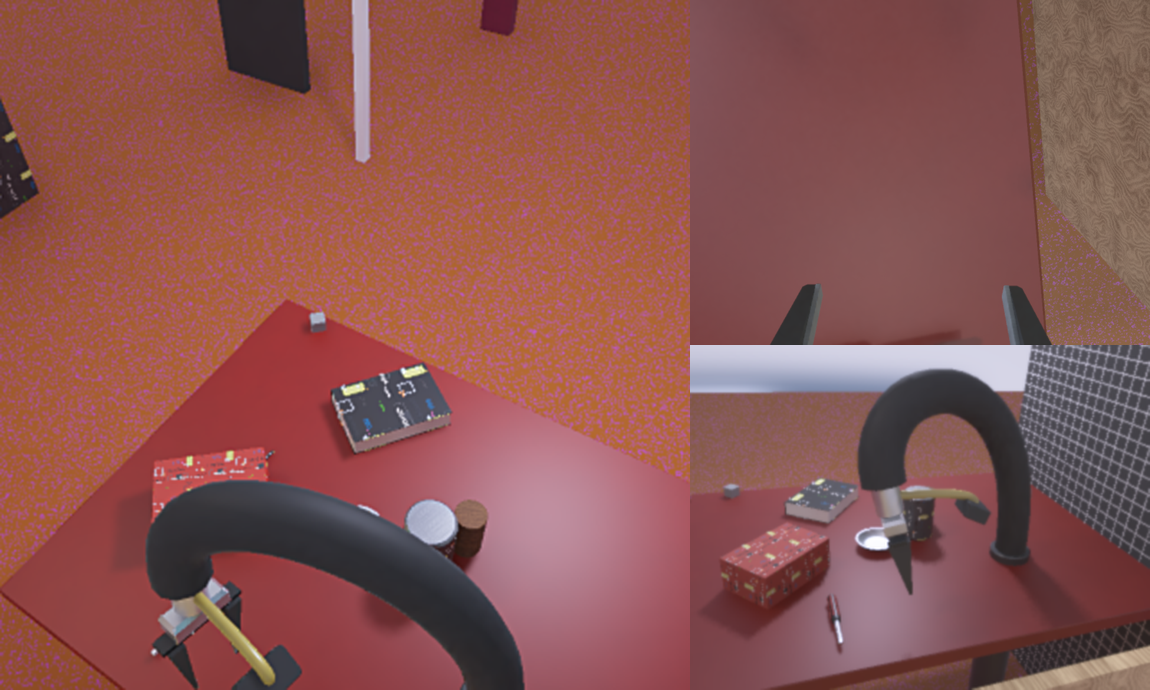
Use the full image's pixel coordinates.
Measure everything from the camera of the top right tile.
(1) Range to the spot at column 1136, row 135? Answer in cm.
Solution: Somewhere near 56.3 cm.
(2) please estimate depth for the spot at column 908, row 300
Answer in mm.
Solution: The depth is 257 mm.
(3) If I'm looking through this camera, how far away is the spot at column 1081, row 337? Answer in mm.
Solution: Looks like 1142 mm.
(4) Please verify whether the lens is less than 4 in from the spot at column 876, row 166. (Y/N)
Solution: N
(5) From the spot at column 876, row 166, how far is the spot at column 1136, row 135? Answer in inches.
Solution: About 17.7 in, straight-line.
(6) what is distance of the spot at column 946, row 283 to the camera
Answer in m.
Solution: Somewhere near 0.256 m.
